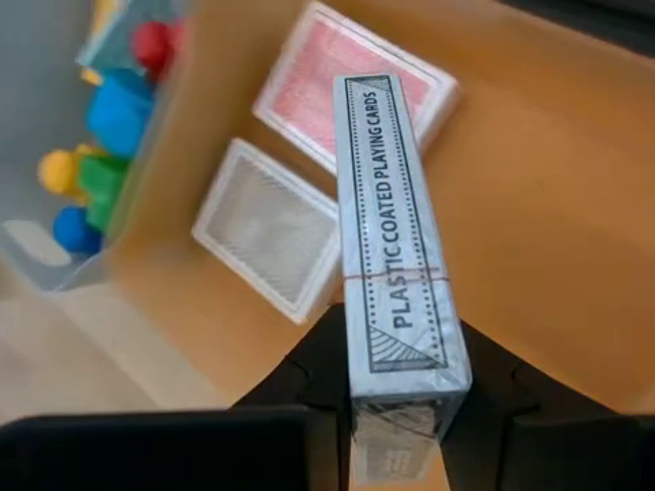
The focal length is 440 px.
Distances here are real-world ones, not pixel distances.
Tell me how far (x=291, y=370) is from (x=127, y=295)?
0.295 m

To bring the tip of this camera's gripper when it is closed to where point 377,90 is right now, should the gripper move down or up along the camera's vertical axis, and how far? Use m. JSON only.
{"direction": "up", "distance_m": 0.061}

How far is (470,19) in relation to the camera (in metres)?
0.202

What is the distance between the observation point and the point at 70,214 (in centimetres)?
26.8

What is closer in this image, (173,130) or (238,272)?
(173,130)

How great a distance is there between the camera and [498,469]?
59 millimetres

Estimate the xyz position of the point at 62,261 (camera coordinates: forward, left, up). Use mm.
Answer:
(277, 163, -10)

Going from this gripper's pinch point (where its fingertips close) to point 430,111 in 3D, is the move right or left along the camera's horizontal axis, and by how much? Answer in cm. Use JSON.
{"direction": "right", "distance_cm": 3.0}

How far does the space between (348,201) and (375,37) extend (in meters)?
0.146

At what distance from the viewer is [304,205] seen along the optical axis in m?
0.228

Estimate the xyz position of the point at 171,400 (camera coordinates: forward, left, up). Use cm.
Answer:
(30.8, 10.8, -10.7)

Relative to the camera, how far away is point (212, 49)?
0.701 feet

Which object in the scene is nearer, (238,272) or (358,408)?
(358,408)

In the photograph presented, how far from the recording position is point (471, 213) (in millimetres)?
202

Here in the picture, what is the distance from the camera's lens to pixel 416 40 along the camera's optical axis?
0.703ft

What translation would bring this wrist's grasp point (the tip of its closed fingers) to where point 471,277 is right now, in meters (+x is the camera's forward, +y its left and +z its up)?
(0.094, -0.052, 0.004)

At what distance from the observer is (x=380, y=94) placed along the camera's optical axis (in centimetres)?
11.7

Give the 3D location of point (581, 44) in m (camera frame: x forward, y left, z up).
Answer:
(0.179, -0.107, 0.085)

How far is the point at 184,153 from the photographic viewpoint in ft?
0.777

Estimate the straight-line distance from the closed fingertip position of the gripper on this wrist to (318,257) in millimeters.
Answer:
117

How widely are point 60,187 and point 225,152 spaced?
0.107 metres

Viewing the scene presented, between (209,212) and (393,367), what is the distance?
0.695ft

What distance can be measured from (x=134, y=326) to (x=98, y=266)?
0.102 meters

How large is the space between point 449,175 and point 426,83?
4.3 centimetres

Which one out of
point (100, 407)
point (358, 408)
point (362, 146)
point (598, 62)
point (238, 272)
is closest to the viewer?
point (358, 408)

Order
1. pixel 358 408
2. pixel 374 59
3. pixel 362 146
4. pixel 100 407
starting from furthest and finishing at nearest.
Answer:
pixel 100 407 > pixel 374 59 > pixel 362 146 > pixel 358 408

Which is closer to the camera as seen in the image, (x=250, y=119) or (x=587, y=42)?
(x=587, y=42)
